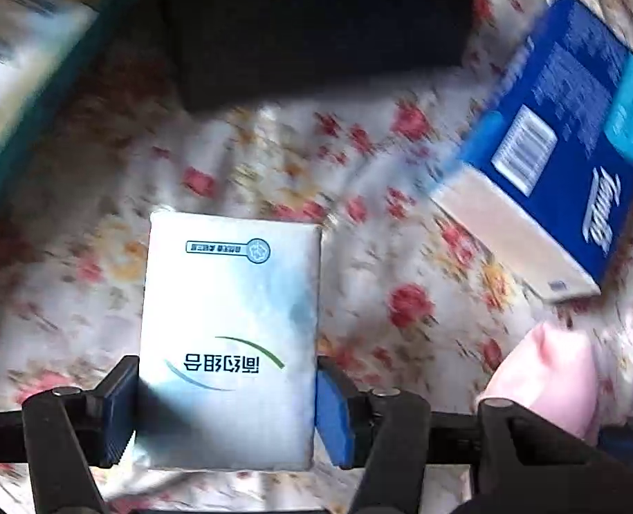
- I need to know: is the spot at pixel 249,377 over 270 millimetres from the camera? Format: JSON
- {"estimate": false}
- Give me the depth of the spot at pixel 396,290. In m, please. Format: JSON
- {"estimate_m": 0.247}
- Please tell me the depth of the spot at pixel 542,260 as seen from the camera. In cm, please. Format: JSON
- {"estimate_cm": 24.7}
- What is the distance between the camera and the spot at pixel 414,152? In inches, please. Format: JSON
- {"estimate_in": 10.9}
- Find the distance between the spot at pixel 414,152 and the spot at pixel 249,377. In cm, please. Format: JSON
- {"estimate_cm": 18.4}
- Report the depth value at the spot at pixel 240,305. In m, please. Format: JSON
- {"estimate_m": 0.139}
